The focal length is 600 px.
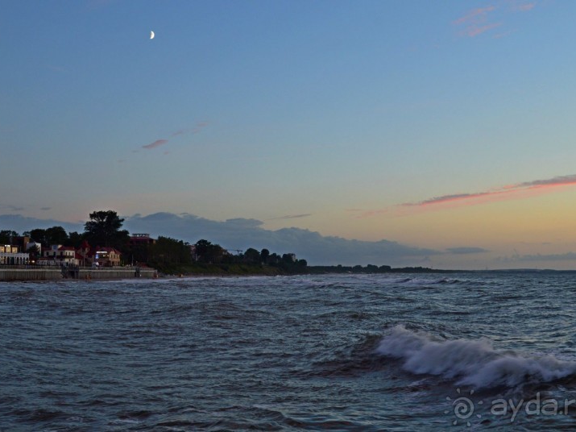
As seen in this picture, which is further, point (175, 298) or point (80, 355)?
point (175, 298)

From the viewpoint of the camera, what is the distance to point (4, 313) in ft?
81.5

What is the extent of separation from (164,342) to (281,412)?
838 centimetres

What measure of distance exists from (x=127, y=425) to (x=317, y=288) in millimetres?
47959

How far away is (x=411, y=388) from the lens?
33.3 ft

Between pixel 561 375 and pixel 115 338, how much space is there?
11.6 m

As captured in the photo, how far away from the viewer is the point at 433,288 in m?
55.1

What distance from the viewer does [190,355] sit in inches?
542

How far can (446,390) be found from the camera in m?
9.72

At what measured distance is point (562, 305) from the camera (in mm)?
29726

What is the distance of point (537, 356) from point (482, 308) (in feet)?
58.5

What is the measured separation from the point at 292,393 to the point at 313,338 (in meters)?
7.12

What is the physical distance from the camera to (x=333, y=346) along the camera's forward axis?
15.1m

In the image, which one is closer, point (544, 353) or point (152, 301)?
point (544, 353)

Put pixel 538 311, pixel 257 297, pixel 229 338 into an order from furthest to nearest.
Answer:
pixel 257 297
pixel 538 311
pixel 229 338

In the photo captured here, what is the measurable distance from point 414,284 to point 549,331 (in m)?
49.2

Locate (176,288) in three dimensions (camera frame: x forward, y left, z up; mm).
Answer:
(62899, 11780, -7733)

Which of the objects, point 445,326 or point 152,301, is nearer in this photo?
point 445,326

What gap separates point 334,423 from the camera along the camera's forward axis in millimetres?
7726

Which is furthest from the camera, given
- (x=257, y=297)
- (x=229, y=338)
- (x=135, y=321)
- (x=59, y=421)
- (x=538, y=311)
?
(x=257, y=297)

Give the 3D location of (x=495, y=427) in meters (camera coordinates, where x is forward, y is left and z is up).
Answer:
(7.42, -2.55, -2.61)

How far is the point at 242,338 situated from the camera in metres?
16.7

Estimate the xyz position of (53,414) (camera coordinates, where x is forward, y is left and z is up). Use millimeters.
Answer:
(7983, 3167, -2684)
